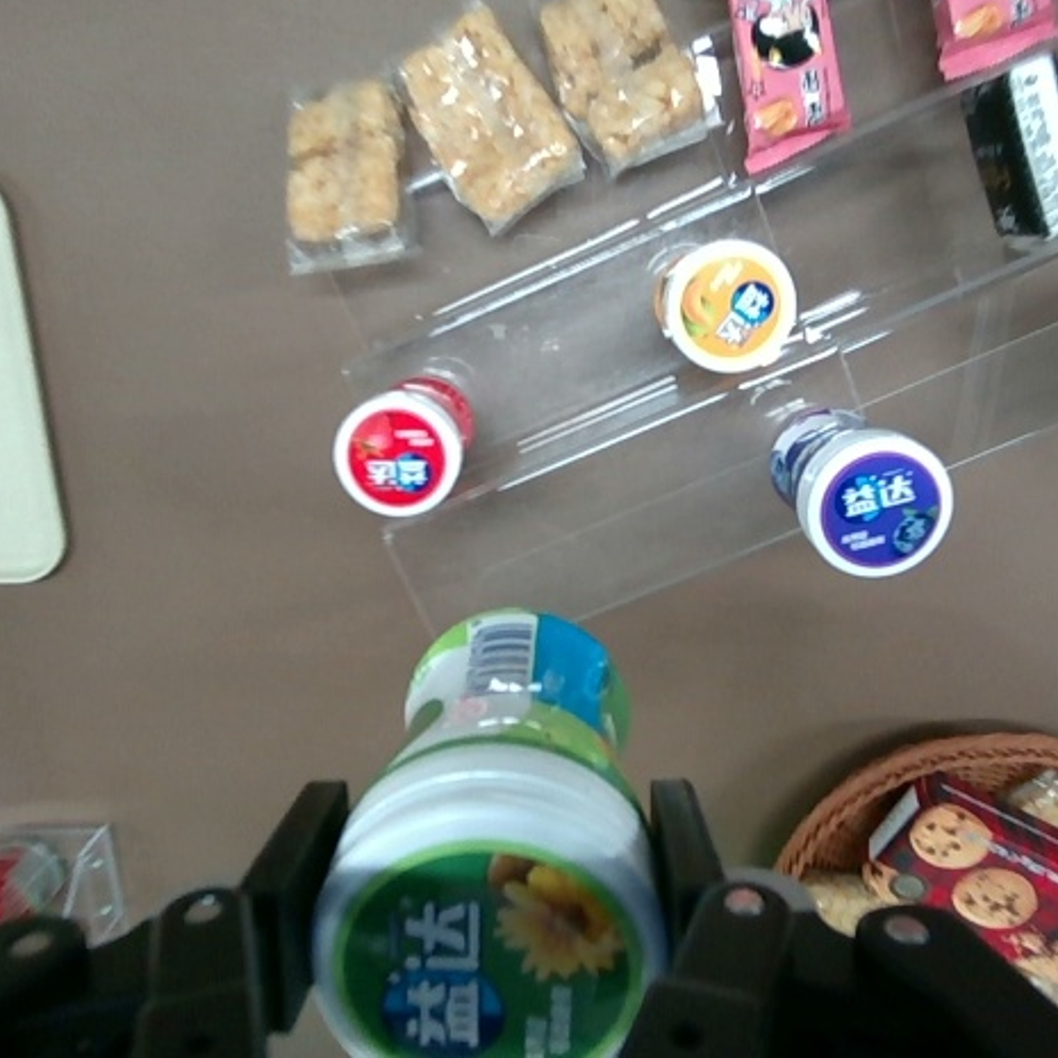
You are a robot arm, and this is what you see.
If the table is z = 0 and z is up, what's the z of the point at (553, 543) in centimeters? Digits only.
1.7
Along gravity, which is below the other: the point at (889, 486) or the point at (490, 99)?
point at (490, 99)
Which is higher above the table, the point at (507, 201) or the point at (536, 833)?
point at (536, 833)
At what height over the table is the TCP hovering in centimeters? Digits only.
41.7
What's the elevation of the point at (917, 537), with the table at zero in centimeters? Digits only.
23.2
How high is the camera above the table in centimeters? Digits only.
55.3
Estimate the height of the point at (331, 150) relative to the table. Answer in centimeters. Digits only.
3.8
